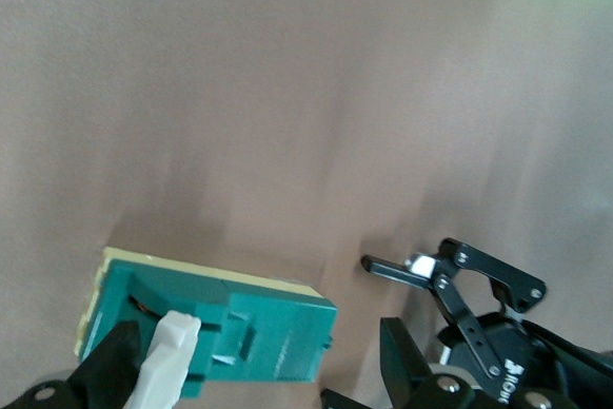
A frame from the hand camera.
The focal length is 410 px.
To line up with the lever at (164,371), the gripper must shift left.
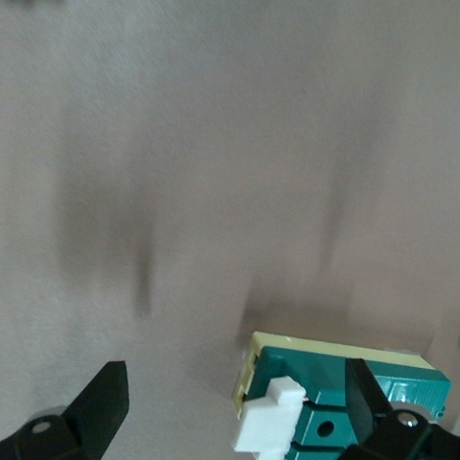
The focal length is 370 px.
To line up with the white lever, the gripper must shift right.
